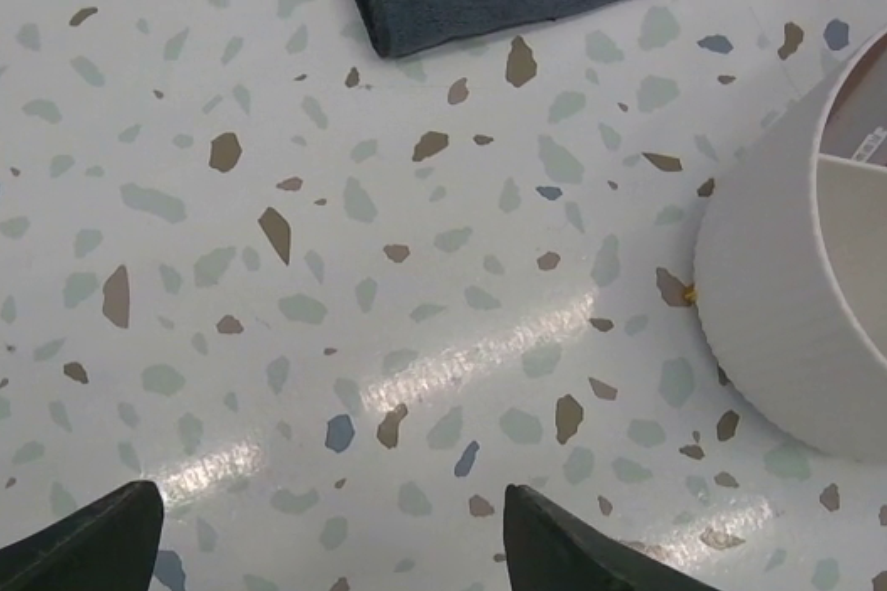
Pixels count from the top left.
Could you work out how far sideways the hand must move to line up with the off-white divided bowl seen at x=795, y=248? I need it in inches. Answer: 5.4 inches right.
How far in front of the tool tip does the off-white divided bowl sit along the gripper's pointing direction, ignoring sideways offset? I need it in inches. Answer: 3.1 inches.
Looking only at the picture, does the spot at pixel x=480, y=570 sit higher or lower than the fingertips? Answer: Lower.
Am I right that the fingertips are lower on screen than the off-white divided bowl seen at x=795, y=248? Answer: Yes.
